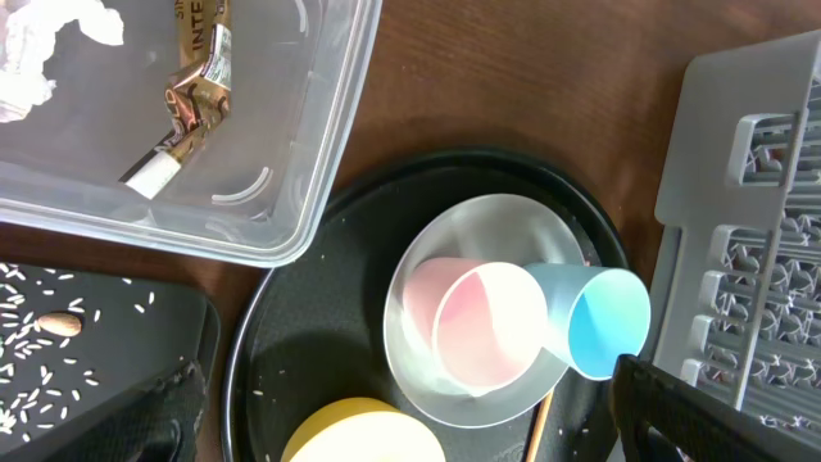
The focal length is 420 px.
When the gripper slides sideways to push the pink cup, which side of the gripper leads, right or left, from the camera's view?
Right.
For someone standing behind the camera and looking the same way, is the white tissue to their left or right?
Left.
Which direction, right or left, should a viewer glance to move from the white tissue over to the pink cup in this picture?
Right.
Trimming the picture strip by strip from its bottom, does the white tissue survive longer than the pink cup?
Yes.
